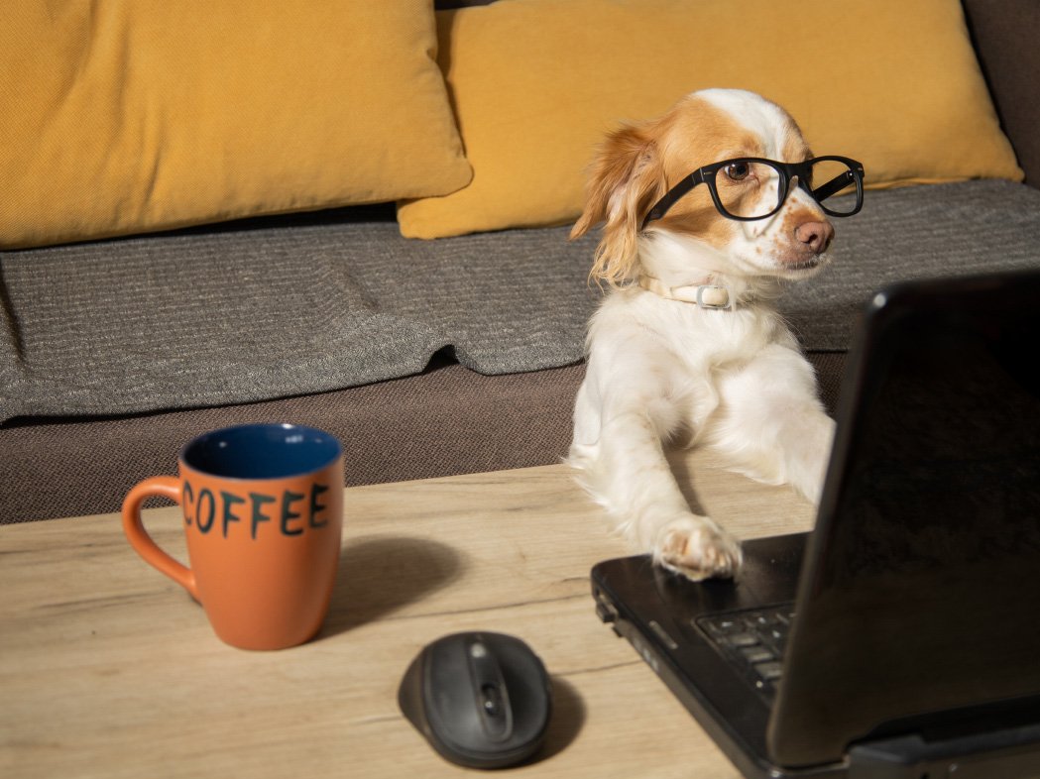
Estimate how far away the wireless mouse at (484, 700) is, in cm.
67.9
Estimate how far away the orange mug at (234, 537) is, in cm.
75.7
